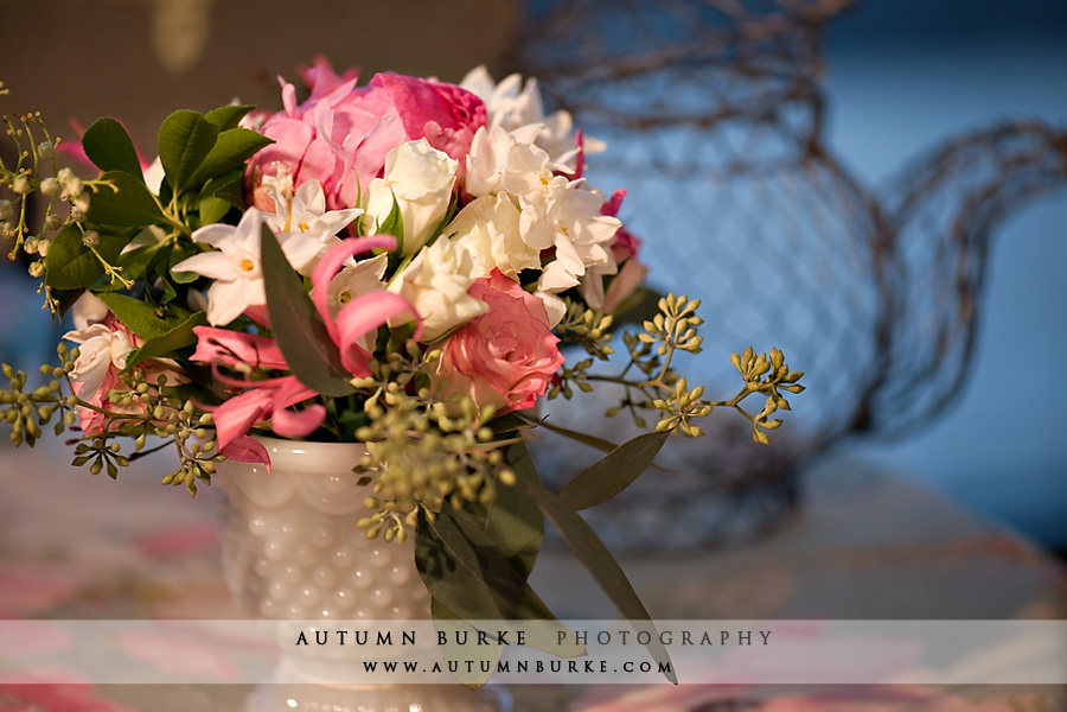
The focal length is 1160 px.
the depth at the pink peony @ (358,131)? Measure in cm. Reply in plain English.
Relative to the camera, the pink peony @ (358,131) sits at a depth of 41.5 centimetres.

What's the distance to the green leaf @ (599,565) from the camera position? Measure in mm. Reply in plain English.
Seen from the camera, the green leaf @ (599,565) lies at a depth of 371 millimetres.

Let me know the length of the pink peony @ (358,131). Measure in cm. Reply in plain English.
Judging from the image, the pink peony @ (358,131) is about 8.6 centimetres long.

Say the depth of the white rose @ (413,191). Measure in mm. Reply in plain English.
Along the camera's viewing axis, the white rose @ (413,191) is 386 millimetres out.

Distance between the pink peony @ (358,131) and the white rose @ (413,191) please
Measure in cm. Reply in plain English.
The white rose @ (413,191) lies at a distance from the pink peony @ (358,131) of about 4.5 centimetres.

